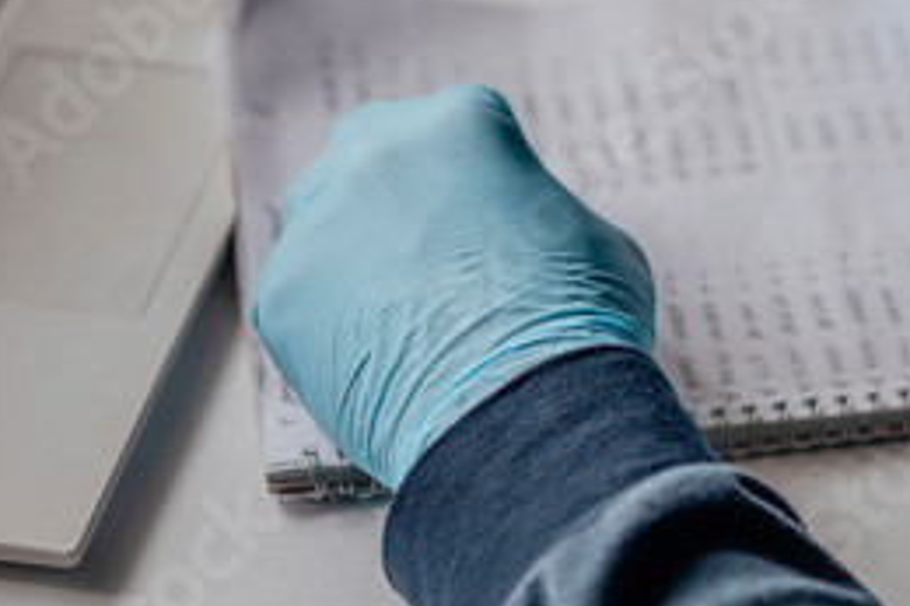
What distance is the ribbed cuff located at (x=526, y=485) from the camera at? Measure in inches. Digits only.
23.0

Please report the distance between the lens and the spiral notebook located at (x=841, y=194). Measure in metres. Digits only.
0.677

